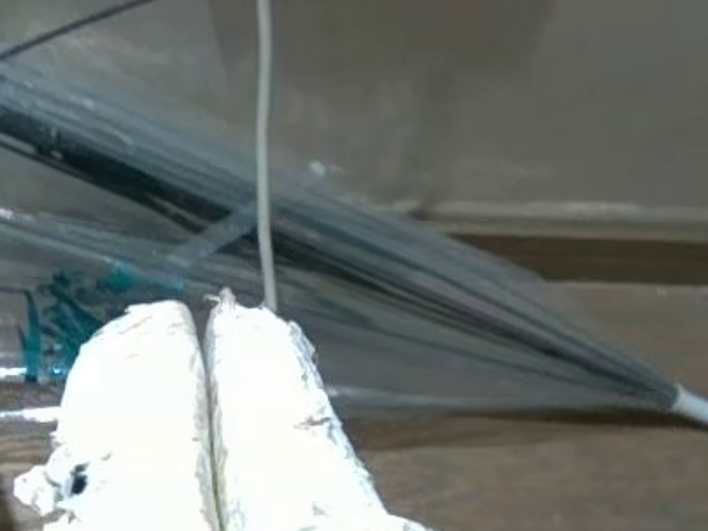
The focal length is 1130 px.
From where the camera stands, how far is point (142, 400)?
0.101 m

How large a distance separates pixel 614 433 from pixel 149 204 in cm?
37.6

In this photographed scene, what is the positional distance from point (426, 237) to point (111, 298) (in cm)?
20.7

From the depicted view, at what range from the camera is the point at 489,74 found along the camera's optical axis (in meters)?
0.737

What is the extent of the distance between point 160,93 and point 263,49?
74 millimetres

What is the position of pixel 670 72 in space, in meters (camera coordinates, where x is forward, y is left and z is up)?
(0.749, -0.181, 0.112)

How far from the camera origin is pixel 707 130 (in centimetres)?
79.7

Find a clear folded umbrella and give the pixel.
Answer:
[272, 246]

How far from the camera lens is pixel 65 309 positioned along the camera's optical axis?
71.1cm

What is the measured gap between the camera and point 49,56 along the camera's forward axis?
0.681 m

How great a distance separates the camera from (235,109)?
2.428 ft

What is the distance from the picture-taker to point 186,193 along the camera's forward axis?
0.681 m

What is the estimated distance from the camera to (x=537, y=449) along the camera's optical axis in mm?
830

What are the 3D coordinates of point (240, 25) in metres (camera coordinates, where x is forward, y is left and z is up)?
(0.684, 0.070, 0.140)

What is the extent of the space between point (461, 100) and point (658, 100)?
0.389 ft
